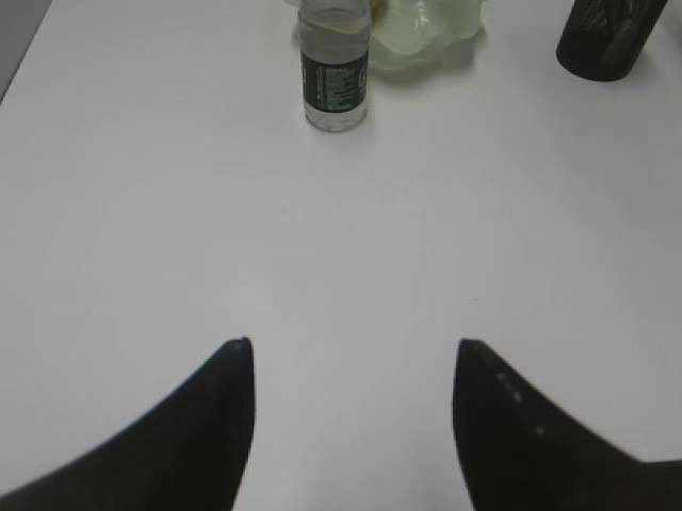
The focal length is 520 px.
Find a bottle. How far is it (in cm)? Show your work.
Location: (335, 27)
Endpoints: (302, 65), (367, 65)
Size in the image = 367 − 302 = 65 px
Real size ≈ 5.5 cm
Depth = focal length × real size ÷ size in the image = 520 × 5.5 ÷ 65 = 44.0 cm
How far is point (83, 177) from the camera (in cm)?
45.3
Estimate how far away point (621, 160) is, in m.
0.47
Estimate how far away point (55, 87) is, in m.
0.52
